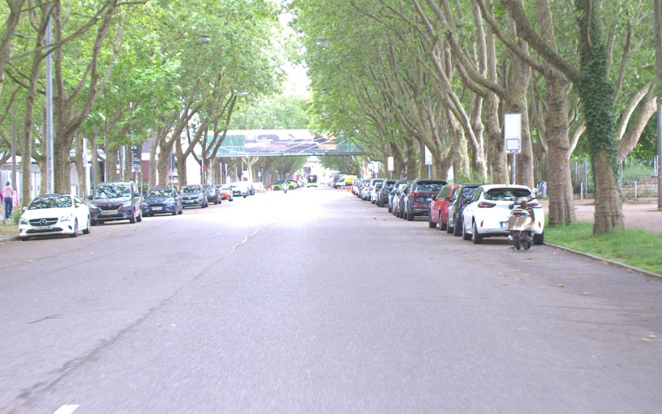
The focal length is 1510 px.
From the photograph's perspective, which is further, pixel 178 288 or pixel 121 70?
pixel 121 70

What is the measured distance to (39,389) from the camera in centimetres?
1092

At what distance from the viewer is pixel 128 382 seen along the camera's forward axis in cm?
1124

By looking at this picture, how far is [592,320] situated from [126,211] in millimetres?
45236

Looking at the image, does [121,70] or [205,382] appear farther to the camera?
[121,70]

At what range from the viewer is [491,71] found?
60503 millimetres

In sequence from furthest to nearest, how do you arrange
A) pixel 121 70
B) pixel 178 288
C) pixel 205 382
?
pixel 121 70
pixel 178 288
pixel 205 382

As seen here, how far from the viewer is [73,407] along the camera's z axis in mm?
10060

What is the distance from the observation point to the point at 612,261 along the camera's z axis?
95.8 feet

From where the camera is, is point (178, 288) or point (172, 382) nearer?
point (172, 382)

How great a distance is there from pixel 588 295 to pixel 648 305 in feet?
5.93

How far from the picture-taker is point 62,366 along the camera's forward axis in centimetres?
1225

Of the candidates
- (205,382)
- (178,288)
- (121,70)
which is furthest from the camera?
(121,70)

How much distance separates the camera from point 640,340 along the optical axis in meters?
14.8

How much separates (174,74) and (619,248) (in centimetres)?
4796

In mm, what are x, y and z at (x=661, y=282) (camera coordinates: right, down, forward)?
(5205, 1175, 23865)

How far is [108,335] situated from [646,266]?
14244mm

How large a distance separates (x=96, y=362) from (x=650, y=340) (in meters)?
5.58

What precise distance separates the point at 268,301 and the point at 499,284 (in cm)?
484

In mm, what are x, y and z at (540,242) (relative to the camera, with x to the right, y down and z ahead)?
(4514, 769, 32662)

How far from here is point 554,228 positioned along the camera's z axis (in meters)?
36.6

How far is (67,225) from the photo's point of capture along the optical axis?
4717 centimetres

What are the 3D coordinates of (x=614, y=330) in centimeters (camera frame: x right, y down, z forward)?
(298, 128, 1587)
